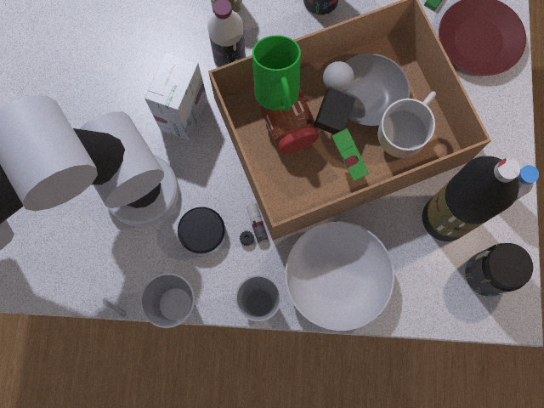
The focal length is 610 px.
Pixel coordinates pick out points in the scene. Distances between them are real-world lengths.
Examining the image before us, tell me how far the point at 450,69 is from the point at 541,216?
1172 mm

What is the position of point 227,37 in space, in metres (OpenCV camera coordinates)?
(-0.078, -0.289, 1.066)

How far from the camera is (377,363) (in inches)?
76.34

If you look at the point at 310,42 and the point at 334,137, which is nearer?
the point at 334,137

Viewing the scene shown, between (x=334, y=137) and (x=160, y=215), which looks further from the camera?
(x=160, y=215)

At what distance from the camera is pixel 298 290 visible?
1081mm

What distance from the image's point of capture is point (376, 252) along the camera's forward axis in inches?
42.84

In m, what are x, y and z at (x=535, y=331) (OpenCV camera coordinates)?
(0.464, 0.226, 1.081)

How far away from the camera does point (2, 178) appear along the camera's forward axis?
79.8cm

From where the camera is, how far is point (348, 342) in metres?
1.955

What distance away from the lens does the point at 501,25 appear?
1.216m

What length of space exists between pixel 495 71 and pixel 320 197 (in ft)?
1.372

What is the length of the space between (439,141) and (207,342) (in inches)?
43.39

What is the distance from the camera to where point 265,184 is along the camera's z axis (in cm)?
114.2

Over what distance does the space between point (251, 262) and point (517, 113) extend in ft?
1.919

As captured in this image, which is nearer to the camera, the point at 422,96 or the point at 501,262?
the point at 501,262

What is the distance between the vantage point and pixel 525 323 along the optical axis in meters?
1.085
